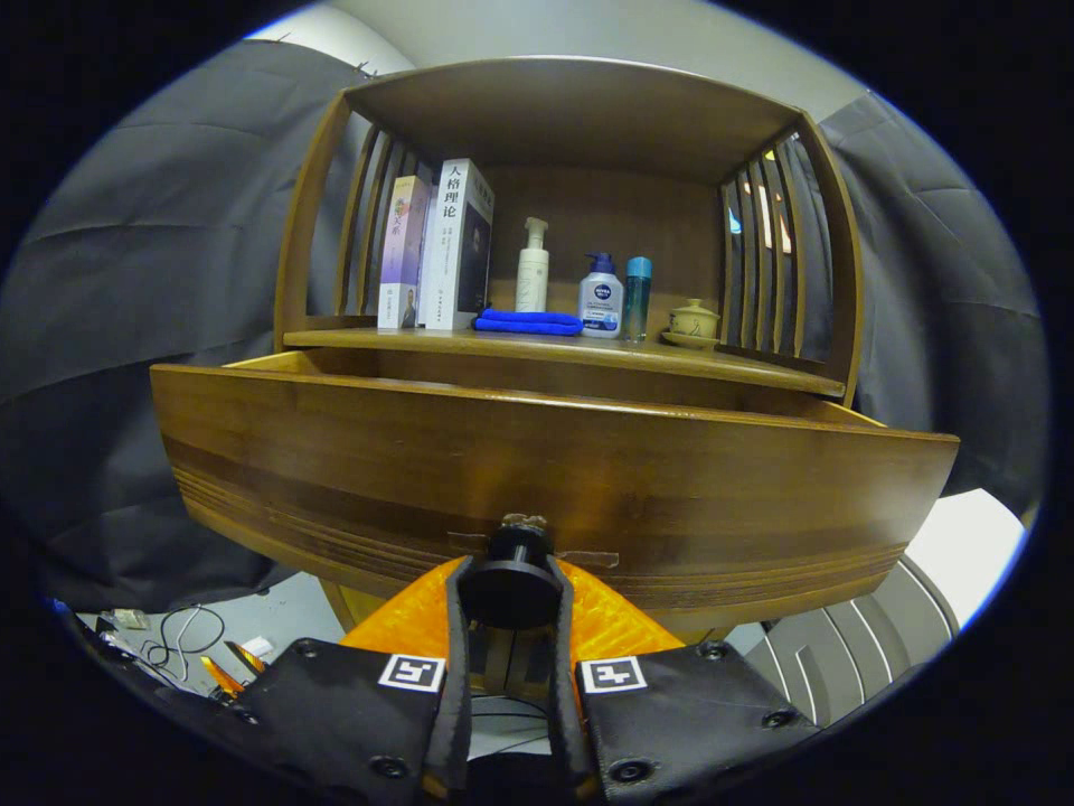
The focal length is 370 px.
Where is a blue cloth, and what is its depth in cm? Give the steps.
Pixel: (543, 322)
Edges: (476, 319), (582, 325)
Span in pixels = √((582 - 476)² + (325 - 319)²) = 106 px
Physical span ≈ 12.7 cm
Depth = focal length · physical span / span in pixels = 370 · 12.7 / 106 = 44.3 cm
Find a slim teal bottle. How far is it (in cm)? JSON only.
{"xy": [638, 270], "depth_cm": 44.1}
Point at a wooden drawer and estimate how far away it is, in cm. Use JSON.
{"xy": [737, 499], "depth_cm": 13.2}
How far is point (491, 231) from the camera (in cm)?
49.0
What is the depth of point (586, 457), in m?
0.133
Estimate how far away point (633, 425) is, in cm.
12.8
